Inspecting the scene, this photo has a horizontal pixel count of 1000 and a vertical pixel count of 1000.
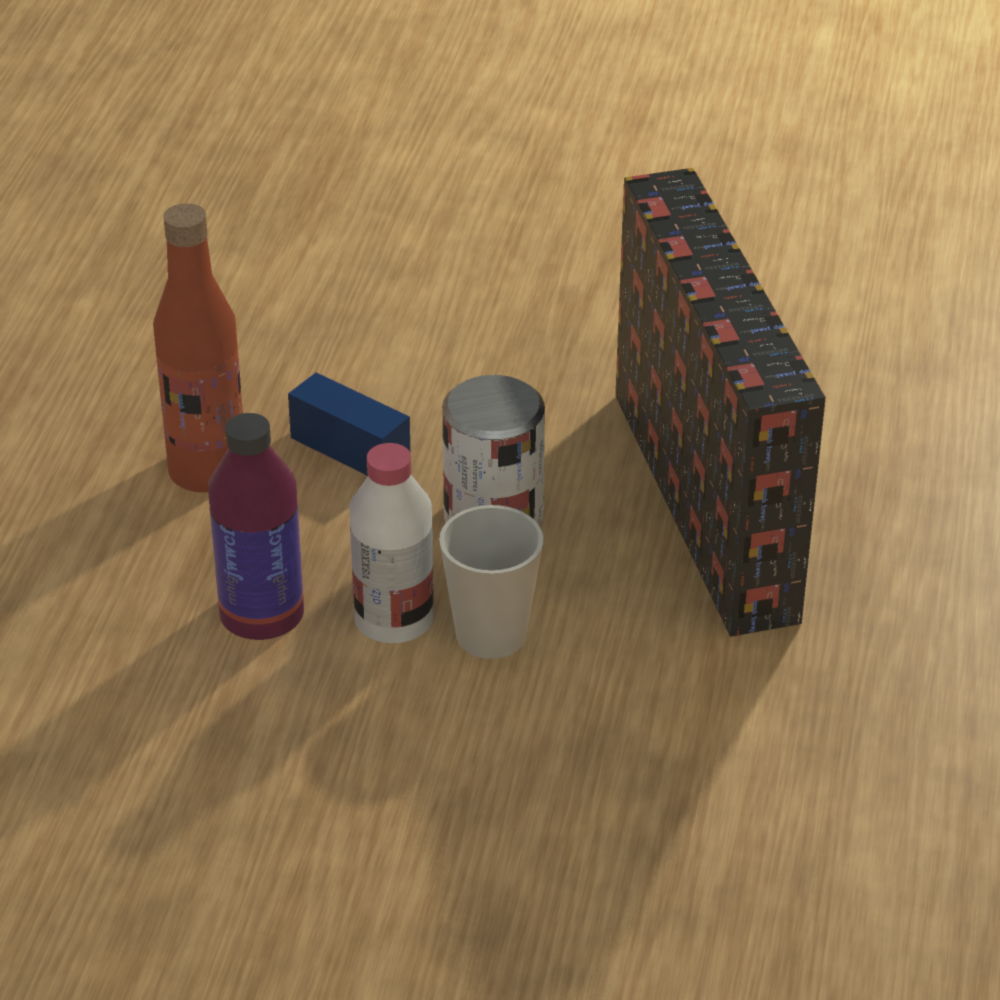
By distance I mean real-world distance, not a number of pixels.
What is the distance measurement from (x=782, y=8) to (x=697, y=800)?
3.462 ft

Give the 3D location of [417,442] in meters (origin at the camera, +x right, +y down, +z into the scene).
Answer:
(-0.064, -0.044, 2.019)

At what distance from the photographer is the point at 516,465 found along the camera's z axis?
6.149ft

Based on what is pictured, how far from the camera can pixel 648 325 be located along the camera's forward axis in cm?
193.0

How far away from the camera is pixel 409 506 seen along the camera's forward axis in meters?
1.782

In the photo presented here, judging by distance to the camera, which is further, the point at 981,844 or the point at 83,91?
the point at 83,91

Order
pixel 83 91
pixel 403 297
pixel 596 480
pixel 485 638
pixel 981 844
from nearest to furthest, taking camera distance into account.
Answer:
pixel 981 844, pixel 485 638, pixel 596 480, pixel 403 297, pixel 83 91

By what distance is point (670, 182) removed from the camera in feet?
6.312

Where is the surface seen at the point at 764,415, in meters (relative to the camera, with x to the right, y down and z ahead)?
(0.175, -0.056, 1.726)

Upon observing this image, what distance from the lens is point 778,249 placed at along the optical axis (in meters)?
2.219

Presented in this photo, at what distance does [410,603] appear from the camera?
5.993 ft

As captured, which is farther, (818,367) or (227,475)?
(818,367)

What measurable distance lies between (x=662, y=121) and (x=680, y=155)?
0.191 ft

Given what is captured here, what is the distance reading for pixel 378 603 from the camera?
5.986ft

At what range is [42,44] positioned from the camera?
8.118 ft

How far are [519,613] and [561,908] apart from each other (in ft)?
0.776

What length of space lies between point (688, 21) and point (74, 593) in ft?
3.125
